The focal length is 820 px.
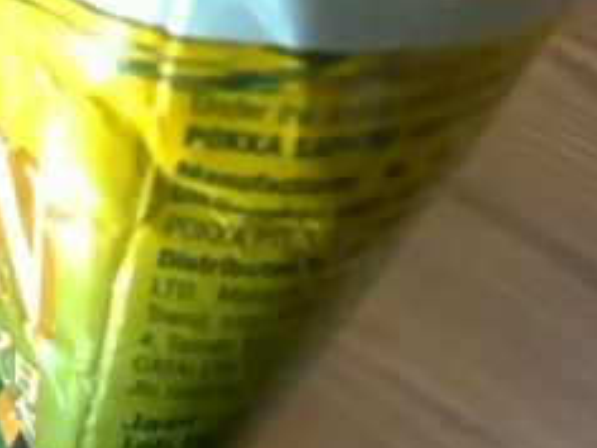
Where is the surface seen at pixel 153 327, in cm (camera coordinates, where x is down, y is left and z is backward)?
(0.8, 1.1, -6.1)

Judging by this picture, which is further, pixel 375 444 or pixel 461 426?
pixel 375 444

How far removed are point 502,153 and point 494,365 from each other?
0.090 meters

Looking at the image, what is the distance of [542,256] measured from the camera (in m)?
0.360

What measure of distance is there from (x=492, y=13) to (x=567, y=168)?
30.5cm

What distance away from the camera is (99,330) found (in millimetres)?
61

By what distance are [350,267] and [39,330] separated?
0.086 feet

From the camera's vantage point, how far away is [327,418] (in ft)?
1.548

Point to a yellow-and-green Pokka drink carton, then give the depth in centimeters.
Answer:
[168, 148], 5.6 centimeters

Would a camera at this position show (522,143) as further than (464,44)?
Yes

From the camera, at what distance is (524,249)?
1.201 ft

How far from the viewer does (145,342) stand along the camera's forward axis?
0.061 m

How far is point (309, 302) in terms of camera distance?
64 millimetres

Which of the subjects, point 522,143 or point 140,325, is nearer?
point 140,325

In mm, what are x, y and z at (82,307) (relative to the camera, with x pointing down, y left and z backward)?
(6, 17, -62)

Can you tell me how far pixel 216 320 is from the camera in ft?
0.201

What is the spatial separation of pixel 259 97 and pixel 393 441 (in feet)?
1.307

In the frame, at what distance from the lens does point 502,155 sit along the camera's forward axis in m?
0.370
